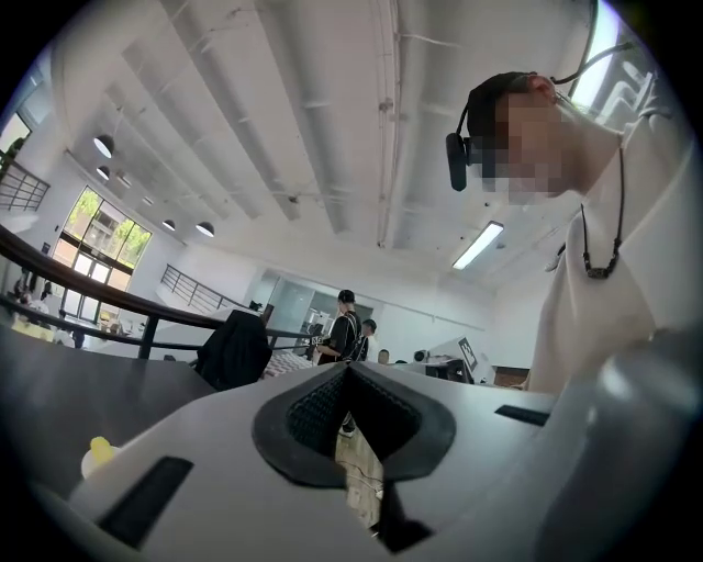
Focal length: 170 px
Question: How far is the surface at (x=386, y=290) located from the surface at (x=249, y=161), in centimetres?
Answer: 374.9 cm.

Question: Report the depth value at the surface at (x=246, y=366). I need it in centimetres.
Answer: 94.2 cm.

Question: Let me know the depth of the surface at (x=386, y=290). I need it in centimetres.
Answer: 345.2 cm.

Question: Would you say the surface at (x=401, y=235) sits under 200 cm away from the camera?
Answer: No.

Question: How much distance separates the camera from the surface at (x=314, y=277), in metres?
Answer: 3.710 m.

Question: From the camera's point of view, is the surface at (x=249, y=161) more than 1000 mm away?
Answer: Yes.

